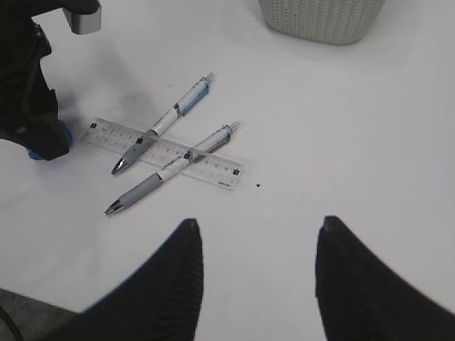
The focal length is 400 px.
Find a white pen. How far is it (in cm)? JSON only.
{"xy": [198, 91], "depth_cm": 42.6}
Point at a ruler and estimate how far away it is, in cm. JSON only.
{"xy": [115, 138], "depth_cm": 39.0}
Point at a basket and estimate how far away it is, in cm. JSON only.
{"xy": [323, 3], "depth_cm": 41.2}
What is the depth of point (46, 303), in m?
0.325
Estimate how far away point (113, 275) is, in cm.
33.4
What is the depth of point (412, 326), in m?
0.067
